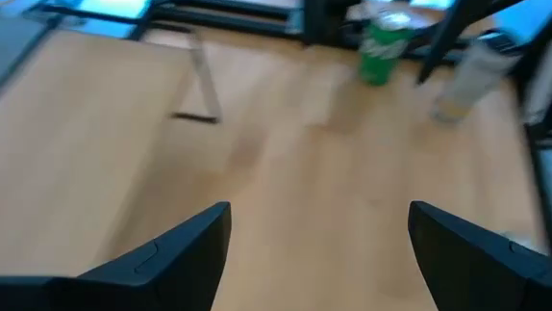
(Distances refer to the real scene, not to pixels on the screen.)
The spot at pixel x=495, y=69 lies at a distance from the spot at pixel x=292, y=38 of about 36 centimeters.
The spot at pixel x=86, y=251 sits 28 centimeters from the camera.
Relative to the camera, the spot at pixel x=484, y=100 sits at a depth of 55 centimeters.
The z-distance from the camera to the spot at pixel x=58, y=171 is 31 centimeters.
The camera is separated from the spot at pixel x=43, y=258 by 27 centimeters.
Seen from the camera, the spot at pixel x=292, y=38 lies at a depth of 62 centimeters.
